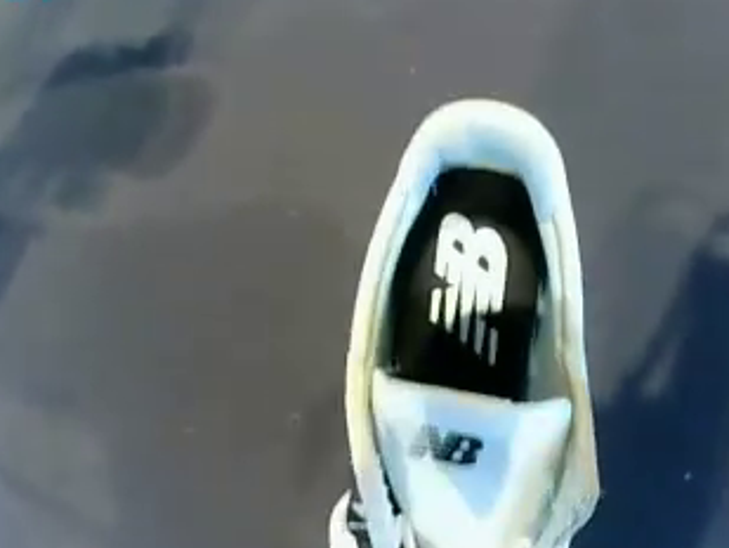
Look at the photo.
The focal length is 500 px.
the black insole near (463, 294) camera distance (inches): 7.8
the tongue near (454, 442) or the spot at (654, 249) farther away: spot at (654, 249)
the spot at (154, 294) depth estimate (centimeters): 27.3
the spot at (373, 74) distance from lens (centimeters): 27.4
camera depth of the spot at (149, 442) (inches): 10.1
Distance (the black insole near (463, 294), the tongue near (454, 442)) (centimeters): 7.7
